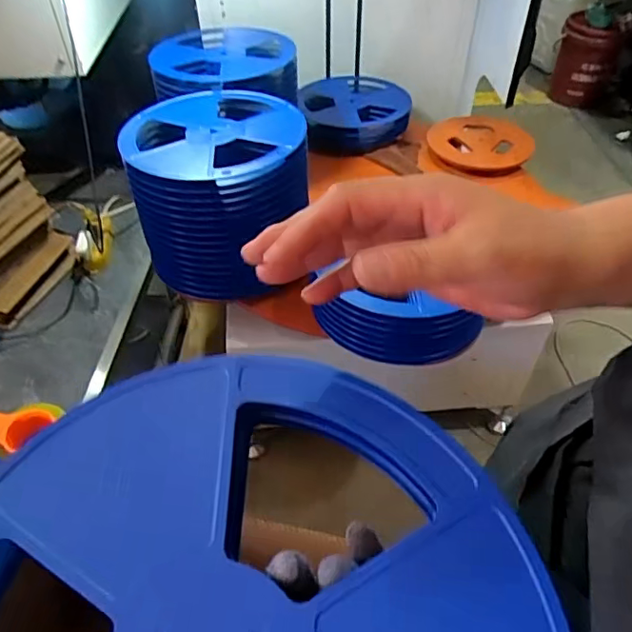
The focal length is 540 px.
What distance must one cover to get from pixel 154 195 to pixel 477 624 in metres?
0.796

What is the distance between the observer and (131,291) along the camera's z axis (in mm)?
1214

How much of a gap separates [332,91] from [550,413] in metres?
1.223

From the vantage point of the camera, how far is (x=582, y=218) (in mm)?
253

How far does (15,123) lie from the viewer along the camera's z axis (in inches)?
79.17

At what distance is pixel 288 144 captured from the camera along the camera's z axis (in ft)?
2.981

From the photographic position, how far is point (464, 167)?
1.358m

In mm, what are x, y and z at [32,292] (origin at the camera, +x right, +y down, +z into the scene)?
(-608, -50, 1153)

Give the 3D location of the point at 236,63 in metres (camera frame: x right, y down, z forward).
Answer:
(-0.176, -0.561, 1.192)

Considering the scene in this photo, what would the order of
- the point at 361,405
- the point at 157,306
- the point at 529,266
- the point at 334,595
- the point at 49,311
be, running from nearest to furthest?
the point at 529,266 → the point at 334,595 → the point at 361,405 → the point at 49,311 → the point at 157,306

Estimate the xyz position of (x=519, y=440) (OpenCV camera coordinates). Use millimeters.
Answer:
(223, 136, 589)

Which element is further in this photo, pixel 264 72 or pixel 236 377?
pixel 264 72

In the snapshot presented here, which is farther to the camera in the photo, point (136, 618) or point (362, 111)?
point (362, 111)

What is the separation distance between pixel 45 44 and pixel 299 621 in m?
1.207

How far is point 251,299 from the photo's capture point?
103.3 cm

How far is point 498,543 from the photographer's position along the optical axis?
0.260 m

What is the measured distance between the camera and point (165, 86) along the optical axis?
115.7cm

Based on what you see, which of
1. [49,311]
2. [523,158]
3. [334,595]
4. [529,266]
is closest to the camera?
[529,266]

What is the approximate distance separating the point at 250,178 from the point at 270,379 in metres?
0.610

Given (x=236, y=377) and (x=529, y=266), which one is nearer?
(x=529, y=266)

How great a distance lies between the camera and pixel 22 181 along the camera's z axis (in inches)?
44.56

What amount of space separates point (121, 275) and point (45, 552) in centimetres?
102.4

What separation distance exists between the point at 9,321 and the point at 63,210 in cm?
35.7
